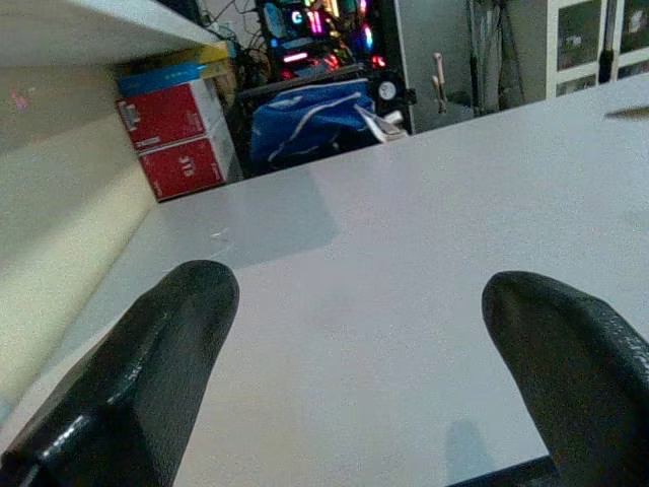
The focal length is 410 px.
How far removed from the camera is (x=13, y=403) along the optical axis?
1.135 feet

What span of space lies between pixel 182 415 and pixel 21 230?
0.472m

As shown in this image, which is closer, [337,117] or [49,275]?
[49,275]

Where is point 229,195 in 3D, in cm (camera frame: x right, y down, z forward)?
(-18.5, -9.1, 76.4)

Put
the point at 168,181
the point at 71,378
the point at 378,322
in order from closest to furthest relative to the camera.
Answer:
the point at 71,378 < the point at 378,322 < the point at 168,181

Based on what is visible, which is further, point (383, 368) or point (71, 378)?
point (383, 368)

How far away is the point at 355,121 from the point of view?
875 mm

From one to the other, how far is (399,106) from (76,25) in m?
0.855

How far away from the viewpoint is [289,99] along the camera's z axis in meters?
0.893

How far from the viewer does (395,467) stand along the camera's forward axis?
0.710 feet

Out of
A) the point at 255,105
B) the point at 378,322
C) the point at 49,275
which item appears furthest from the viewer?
the point at 255,105

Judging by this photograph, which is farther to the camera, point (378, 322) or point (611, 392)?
point (378, 322)

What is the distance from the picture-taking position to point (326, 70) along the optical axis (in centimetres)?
130.4

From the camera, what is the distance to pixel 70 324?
46.5cm

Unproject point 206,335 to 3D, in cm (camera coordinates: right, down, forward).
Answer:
(-2.6, 1.9, 8.6)

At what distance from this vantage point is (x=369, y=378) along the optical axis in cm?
27.8

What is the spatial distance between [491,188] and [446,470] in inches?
15.18

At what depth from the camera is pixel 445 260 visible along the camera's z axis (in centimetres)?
39.3

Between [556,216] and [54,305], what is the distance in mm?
543

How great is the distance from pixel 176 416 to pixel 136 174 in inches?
32.27

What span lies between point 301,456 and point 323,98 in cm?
77.8

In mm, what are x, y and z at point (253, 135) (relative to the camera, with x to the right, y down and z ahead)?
(-170, -241, 911)

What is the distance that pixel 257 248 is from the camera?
514mm
